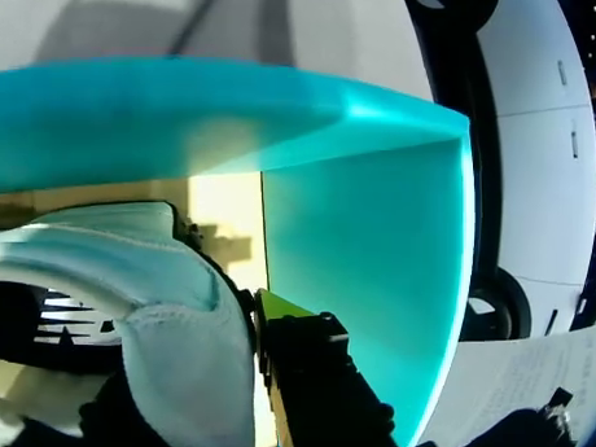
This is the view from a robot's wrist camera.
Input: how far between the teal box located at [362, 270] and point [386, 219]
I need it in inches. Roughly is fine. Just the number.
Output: 1
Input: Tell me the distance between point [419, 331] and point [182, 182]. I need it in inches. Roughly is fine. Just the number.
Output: 6
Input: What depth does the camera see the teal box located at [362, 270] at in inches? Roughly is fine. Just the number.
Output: 4
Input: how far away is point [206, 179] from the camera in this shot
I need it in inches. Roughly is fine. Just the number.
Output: 6
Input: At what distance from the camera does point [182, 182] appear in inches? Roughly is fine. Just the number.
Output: 6
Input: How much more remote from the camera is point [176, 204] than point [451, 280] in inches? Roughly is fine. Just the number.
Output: 3
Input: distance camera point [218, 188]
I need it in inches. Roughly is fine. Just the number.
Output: 7
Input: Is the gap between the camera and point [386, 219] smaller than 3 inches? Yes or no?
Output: no
